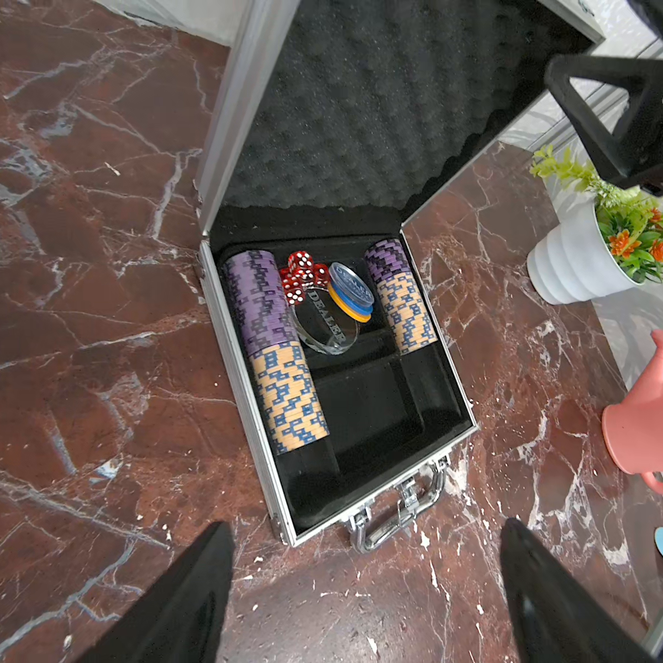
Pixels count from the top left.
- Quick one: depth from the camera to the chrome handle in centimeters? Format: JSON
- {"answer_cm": 31.5}
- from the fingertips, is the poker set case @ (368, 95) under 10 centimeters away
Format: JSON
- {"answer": false}
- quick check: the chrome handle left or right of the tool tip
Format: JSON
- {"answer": "right"}
